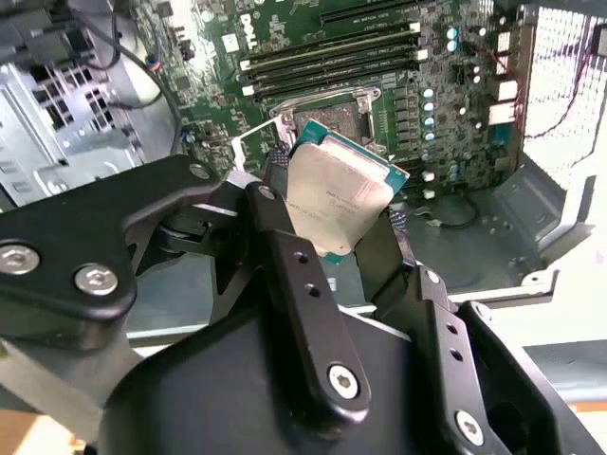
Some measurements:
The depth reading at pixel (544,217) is eleven inches.
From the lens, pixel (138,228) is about three inches away.
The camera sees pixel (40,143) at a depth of eleven inches.
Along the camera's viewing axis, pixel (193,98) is fourteen inches out.
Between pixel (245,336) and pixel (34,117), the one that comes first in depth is pixel (245,336).
